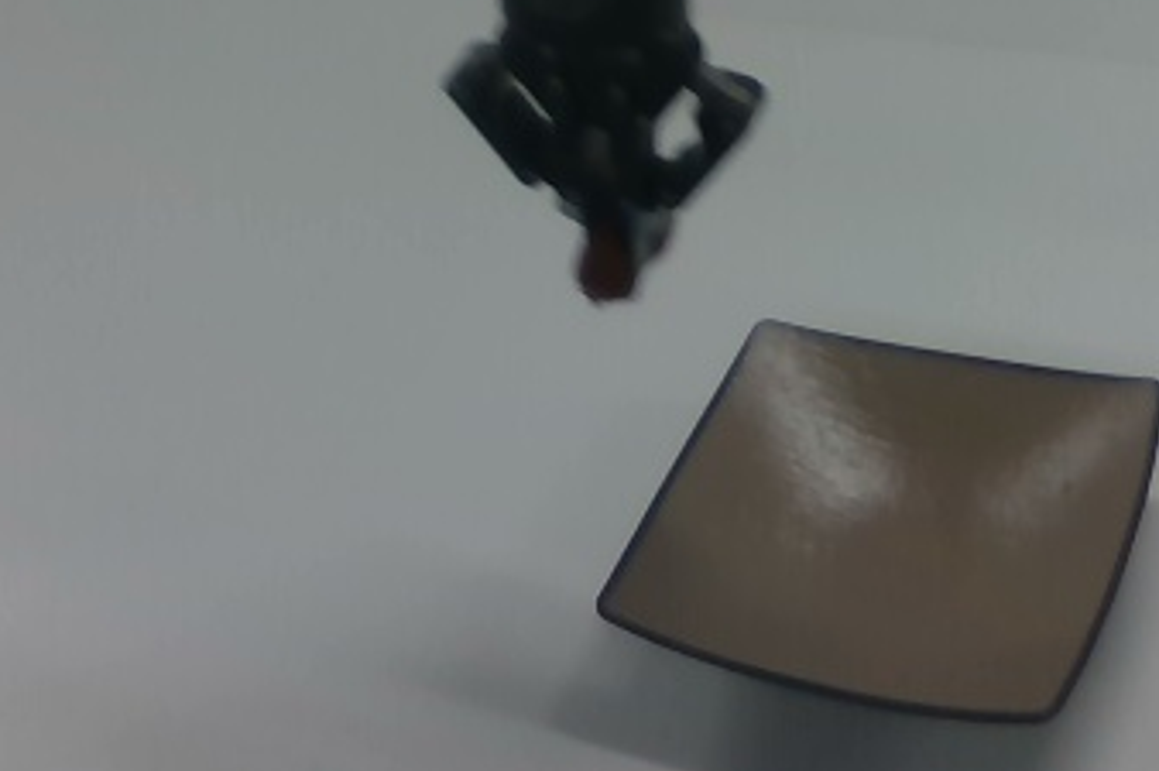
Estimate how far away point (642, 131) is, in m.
0.820
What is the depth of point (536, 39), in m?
0.780
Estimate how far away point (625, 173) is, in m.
0.832
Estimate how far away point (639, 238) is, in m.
0.855
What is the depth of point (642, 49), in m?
0.797
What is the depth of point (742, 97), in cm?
80.3
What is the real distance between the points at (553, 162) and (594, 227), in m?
0.033
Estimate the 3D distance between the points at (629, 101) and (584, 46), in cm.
3.9
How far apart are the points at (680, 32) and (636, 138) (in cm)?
4.9
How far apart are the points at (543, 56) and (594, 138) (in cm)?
5.4
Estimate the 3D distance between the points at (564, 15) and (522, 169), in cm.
10.2
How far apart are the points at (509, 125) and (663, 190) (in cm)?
6.8
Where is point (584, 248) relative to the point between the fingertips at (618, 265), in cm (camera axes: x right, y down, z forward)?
-1.5, -0.8, -1.3
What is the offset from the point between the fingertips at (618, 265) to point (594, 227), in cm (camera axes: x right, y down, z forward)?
-1.0, -1.7, -1.9
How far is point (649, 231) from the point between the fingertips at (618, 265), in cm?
3.2
